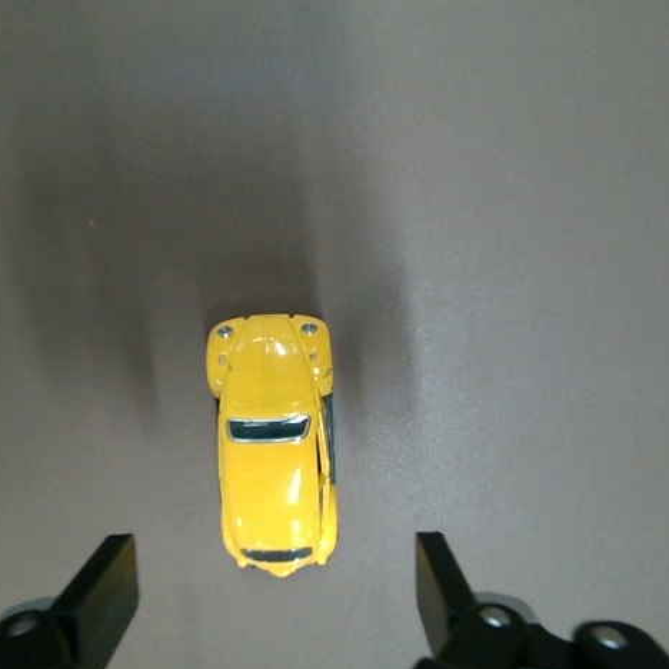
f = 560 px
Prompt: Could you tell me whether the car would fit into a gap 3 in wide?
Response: yes

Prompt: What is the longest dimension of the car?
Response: around 3.7 in

